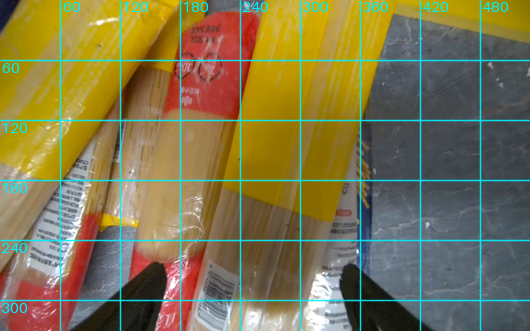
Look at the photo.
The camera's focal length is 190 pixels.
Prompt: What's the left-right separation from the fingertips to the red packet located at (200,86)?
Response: Left: 38 millimeters.

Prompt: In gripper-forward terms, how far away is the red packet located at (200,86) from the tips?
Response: 89 millimeters.

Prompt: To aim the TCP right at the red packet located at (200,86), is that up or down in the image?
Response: Up.

